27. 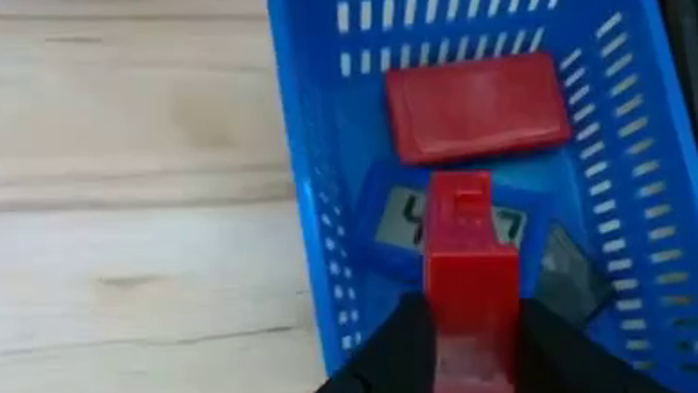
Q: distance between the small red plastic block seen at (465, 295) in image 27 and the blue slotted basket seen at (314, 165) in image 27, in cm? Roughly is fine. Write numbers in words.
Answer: nine centimetres
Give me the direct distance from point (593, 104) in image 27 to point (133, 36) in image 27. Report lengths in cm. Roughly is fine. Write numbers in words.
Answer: seventeen centimetres
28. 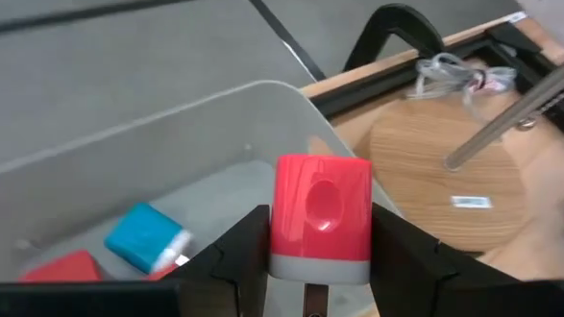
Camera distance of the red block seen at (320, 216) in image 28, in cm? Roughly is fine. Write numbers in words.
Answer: nine centimetres
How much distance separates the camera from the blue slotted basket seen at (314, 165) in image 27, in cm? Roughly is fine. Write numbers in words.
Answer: seventeen centimetres
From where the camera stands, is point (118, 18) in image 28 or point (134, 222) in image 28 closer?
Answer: point (134, 222) in image 28
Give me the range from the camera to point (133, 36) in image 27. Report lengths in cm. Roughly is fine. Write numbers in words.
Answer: twenty-three centimetres
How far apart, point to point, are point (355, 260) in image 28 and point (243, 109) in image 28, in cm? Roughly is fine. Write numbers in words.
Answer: fourteen centimetres
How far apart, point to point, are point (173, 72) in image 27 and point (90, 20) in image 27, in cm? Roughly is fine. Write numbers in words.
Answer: four centimetres
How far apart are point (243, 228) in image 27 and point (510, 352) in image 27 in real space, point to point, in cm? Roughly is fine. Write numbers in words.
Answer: fourteen centimetres
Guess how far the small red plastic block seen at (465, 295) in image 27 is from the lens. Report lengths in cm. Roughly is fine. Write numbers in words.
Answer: nine centimetres
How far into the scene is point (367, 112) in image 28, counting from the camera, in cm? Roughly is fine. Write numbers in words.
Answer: thirty-one centimetres
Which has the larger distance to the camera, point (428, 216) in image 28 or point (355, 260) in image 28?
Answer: point (428, 216) in image 28
